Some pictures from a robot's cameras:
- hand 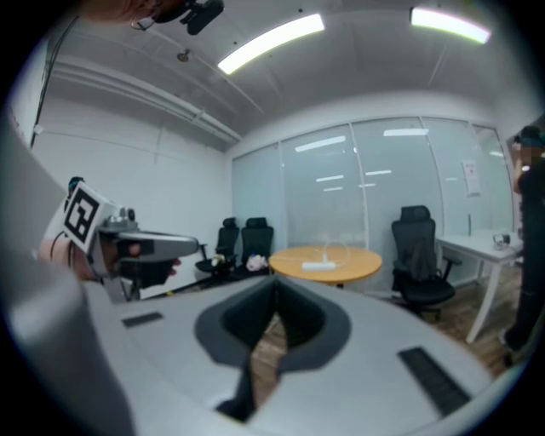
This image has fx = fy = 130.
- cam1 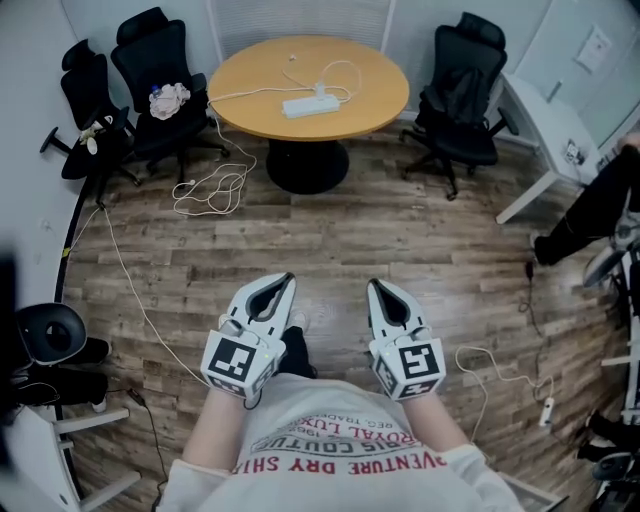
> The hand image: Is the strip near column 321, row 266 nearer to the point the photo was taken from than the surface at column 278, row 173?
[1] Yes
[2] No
[1] Yes
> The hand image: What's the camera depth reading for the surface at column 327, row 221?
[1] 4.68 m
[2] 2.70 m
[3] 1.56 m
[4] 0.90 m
[3] 1.56 m
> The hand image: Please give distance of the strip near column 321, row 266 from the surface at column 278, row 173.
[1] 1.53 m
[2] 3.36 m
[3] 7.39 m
[1] 1.53 m
